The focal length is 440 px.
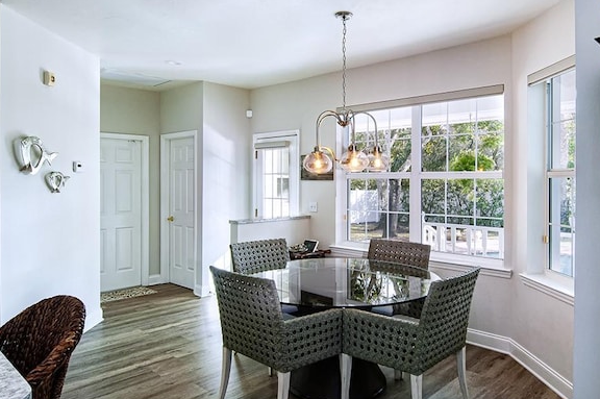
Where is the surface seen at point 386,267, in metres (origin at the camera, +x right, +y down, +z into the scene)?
(0.70, 0.54, 3.52)

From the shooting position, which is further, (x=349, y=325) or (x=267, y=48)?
(x=267, y=48)

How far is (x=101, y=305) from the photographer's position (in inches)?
200

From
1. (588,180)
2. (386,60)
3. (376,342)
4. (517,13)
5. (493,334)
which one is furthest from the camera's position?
(386,60)

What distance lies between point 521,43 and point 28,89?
3.82 meters

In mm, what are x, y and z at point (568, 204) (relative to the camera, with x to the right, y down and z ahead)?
(1912, 37, 3108)

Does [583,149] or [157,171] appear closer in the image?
[583,149]

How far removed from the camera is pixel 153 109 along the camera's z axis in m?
6.13

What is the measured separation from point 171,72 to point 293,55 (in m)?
1.57

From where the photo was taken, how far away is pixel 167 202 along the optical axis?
241 inches

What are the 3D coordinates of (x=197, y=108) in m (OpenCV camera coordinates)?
(-1.27, -1.13, 5.53)

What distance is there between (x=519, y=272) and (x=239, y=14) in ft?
9.58

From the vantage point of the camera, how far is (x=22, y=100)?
3372mm

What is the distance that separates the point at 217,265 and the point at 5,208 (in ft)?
8.81

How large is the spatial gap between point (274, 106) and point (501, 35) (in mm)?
2839

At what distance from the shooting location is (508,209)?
11.9 ft

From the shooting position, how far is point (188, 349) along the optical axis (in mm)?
3744

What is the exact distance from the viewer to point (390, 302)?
2553 mm

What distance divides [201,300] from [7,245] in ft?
7.95

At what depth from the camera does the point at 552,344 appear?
302 centimetres

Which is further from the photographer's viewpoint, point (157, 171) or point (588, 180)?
point (157, 171)

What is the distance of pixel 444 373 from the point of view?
3.20 meters

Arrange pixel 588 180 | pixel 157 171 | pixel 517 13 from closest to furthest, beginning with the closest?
pixel 588 180 < pixel 517 13 < pixel 157 171
